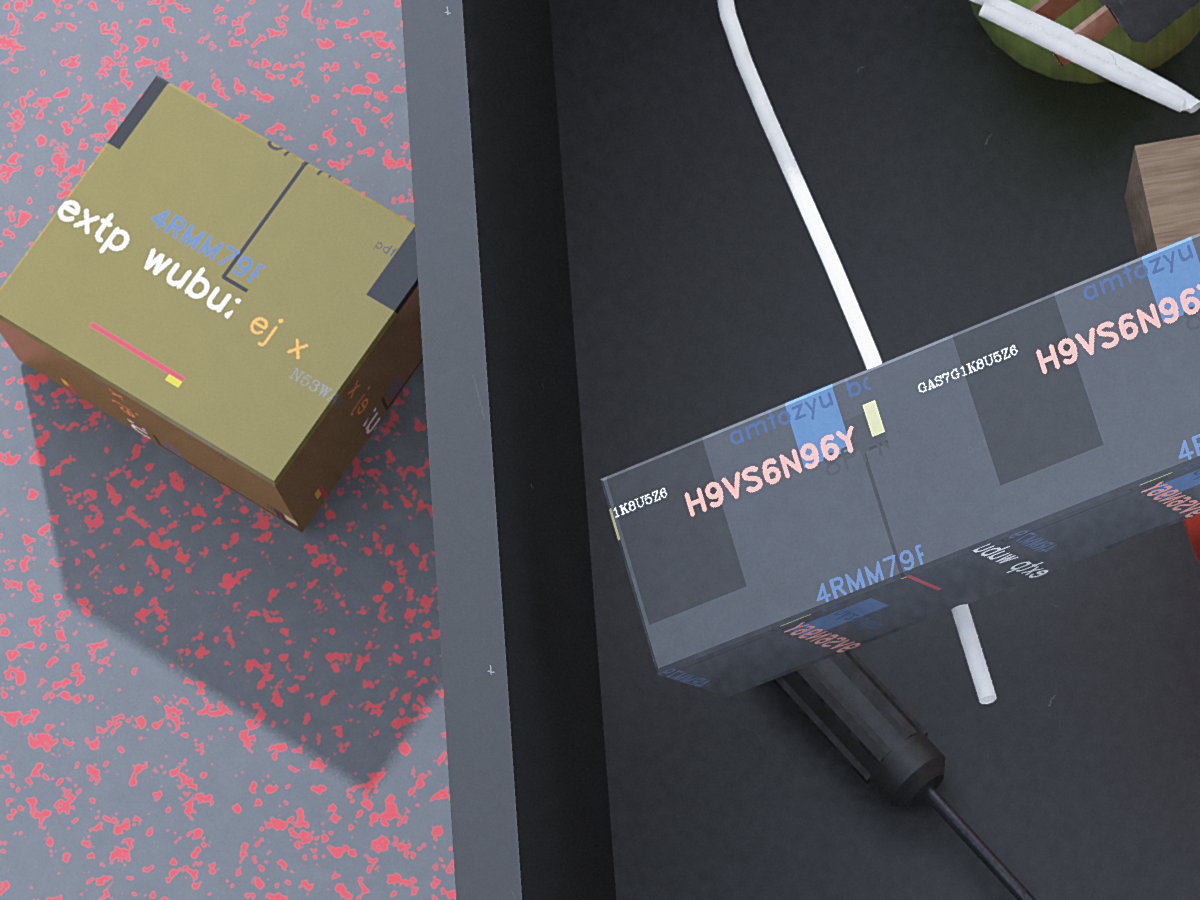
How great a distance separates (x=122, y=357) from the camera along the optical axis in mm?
1023

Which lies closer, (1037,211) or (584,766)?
(584,766)

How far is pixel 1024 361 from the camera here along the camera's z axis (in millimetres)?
849

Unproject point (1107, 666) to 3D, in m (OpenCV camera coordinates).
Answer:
(0.115, 0.049, 0.999)

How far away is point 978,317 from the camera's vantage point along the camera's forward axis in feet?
3.39

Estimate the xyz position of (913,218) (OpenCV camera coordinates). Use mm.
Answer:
(74, -55, 1043)

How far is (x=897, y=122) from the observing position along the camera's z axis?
105.3 cm

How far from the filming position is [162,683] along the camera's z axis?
1030 millimetres

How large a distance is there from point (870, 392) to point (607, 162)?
0.21 metres

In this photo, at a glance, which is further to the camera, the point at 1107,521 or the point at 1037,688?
the point at 1037,688

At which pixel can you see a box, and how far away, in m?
[223, 302], 1.025 m

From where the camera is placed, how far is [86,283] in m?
1.03

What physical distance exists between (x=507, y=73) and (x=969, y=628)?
0.17 metres

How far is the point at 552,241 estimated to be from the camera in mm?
1018

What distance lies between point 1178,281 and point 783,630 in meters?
0.10

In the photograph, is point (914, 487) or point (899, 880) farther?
point (899, 880)

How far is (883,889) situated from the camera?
0.99 metres

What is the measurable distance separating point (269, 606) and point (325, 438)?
0.144 ft
